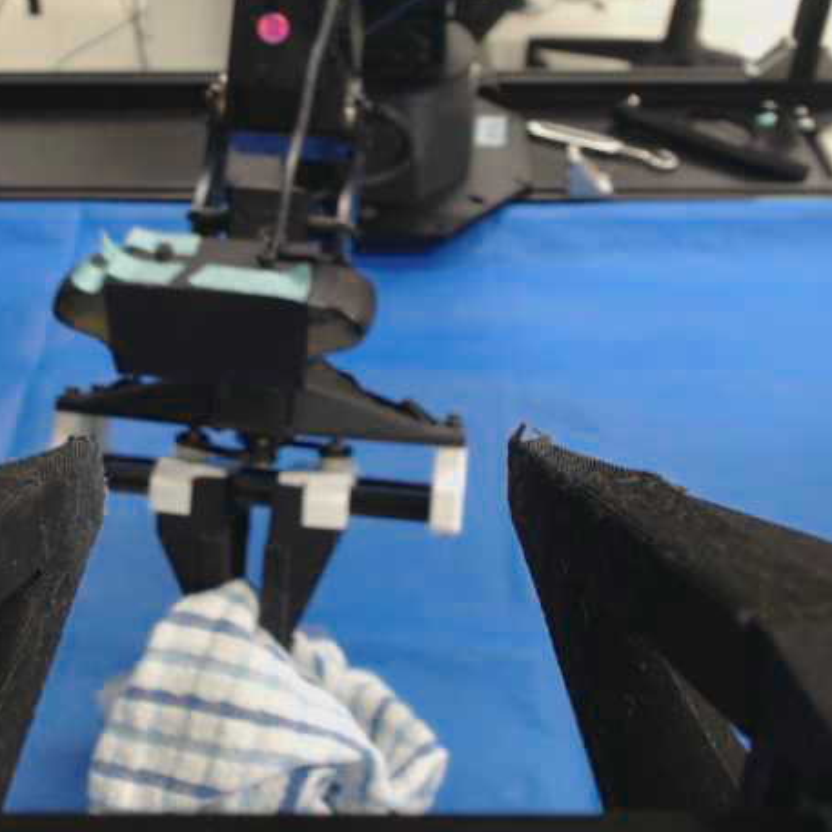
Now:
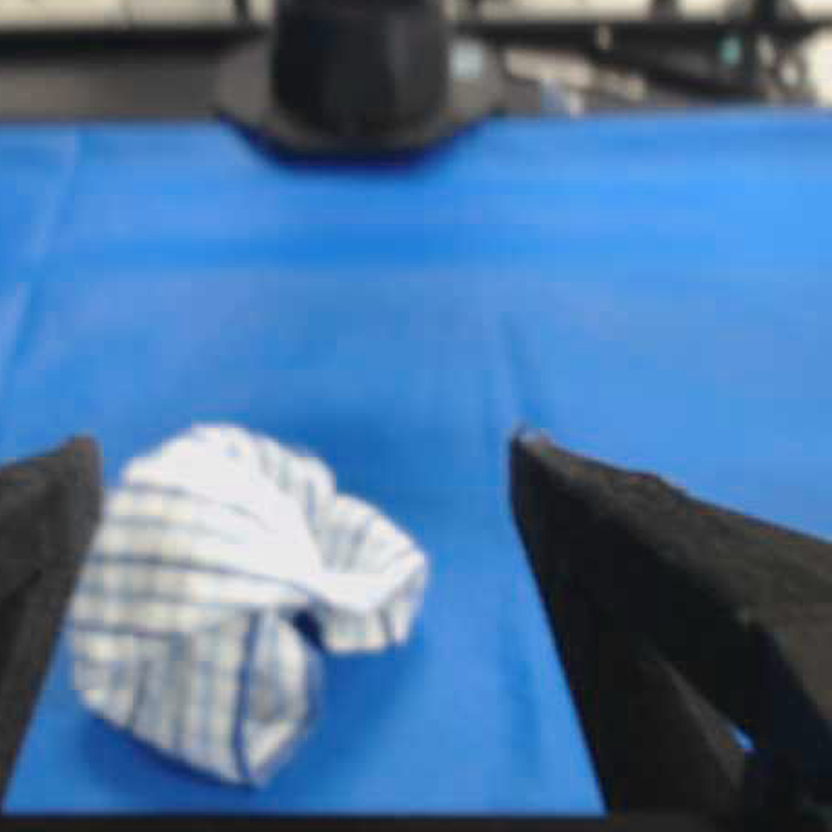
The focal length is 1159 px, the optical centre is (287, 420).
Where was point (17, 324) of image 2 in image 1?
[12, 433]
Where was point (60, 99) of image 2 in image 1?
[64, 160]
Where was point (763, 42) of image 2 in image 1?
[801, 111]
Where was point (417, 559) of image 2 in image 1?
[437, 756]
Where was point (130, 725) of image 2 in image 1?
out of view
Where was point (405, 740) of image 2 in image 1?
out of view
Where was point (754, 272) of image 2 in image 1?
[794, 390]
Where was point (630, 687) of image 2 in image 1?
on the gripper
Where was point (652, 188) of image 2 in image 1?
[685, 285]
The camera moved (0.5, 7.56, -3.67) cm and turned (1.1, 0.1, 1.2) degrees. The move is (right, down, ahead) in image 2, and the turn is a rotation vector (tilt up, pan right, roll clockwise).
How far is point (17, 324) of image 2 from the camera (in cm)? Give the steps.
Match in image 1: (12, 433)
Lens distortion: small
Corrected for the turn = (12, 433) rotated by (-1.1, -0.1, -1.2) degrees = (10, 461)
Parallax in y = 461 - 324 = 137 px
Pixels from centre = 461 - 420 = 41 px
Depth = (focal length * move down - pixels from centre * move ahead) / parallax = (1159 * 7.56 - 41 * (-3.67)) / 137 = (8762.04 - (-150.47)) / 137 = 8912.51 / 137 = 65.1 cm
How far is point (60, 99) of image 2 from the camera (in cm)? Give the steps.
Match in image 1: (64, 160)
Lens distortion: small
Corrected for the turn = (64, 160) rotated by (-1.1, -0.1, -1.2) degrees = (58, 188)
Parallax in y = 188 - 99 = 89 px
Pixels from centre = 188 - 420 = -232 px
Depth = (focal length * move down - pixels from centre * move ahead) / parallax = (1159 * 7.56 - (-232) * (-3.67)) / 89 = (8762.04 - 851.44) / 89 = 7910.6 / 89 = 88.9 cm
